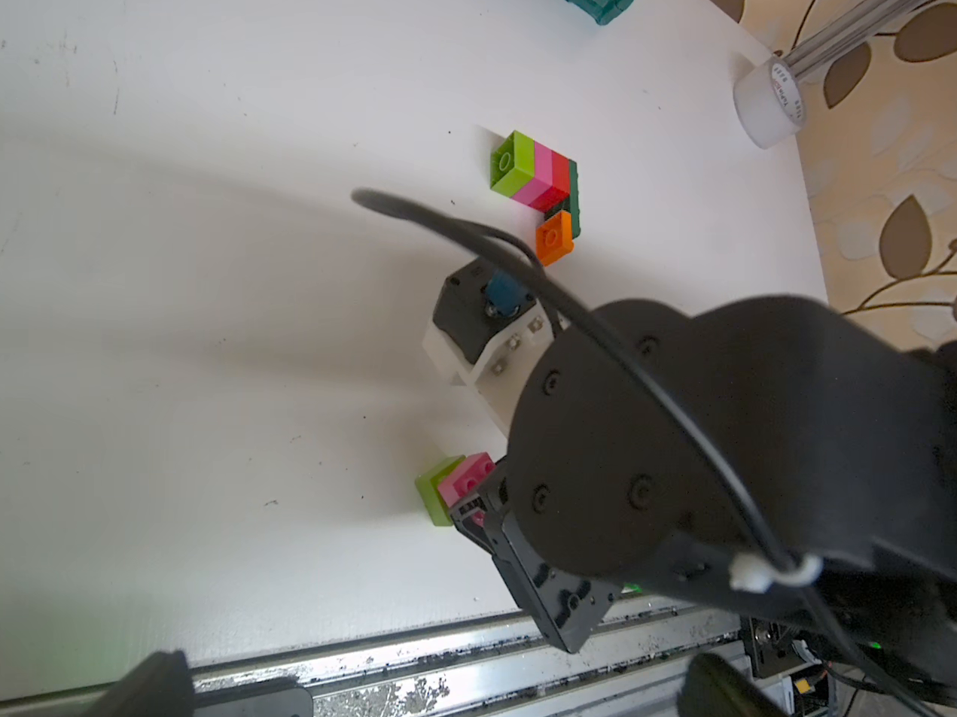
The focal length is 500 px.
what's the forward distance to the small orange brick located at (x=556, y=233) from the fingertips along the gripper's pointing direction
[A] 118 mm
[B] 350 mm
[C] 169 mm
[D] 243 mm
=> B
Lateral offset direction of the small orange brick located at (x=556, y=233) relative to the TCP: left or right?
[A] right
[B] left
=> A
